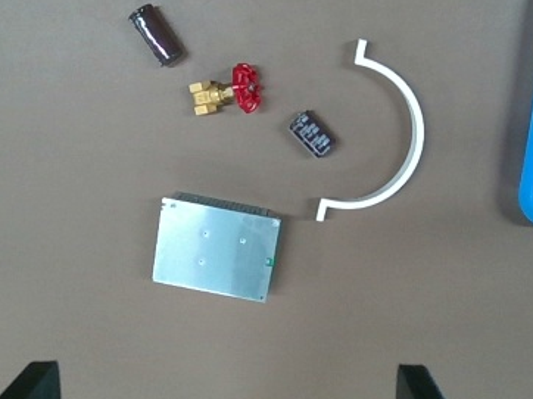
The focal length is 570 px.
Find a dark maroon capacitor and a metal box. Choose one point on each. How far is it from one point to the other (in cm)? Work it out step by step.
Dark maroon capacitor: pixel (146, 18), depth ≈ 59.0 cm
Metal box: pixel (218, 243), depth ≈ 62.1 cm
Difference in the image plane ≈ 24.7 cm
Depth difference = 62.1 - 59.0 = 3.1 cm
Total distance = √(difference in the image plane² + depth difference²) = √(24.7² + 3.1²) = 24.9 cm
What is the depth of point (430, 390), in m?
0.132
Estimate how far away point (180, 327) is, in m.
0.684
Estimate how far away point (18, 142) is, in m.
0.652
